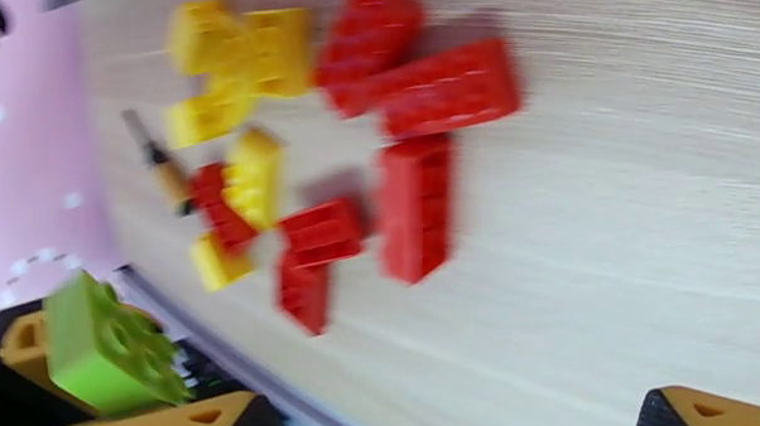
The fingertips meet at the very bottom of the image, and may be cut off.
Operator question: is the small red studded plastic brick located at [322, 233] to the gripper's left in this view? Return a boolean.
true
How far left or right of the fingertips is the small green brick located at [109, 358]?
left 3.5 inches
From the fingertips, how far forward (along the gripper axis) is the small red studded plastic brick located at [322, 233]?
7.0 inches
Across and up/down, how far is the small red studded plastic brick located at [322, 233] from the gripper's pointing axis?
left 2.8 inches / down 3.2 inches
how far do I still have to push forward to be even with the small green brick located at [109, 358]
0.5 inches
